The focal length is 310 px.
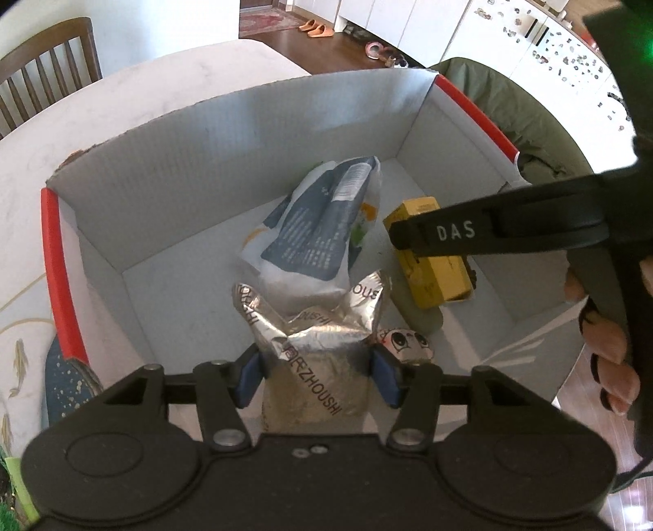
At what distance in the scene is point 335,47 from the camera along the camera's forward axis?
1.761 m

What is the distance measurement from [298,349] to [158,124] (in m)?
0.130

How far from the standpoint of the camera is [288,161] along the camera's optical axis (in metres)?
0.208

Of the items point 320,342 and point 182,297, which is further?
point 182,297

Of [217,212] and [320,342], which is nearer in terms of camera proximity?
[320,342]

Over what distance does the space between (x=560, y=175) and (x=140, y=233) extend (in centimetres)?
62.3

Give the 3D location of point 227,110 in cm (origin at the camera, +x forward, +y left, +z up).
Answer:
(14.2, 5.2, 9.2)

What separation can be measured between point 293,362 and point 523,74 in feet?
5.825

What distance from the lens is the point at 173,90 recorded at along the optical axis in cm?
28.1

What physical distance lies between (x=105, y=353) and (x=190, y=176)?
11.4 centimetres

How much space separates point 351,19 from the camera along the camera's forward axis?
166.4cm

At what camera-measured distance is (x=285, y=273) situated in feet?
0.559

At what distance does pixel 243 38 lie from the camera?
1650 mm

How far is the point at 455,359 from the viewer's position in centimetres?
21.6

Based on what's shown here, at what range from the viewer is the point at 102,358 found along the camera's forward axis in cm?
9.7

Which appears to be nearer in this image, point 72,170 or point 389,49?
point 72,170

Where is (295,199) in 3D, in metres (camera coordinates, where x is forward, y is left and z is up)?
(0.195, 0.018, 0.053)
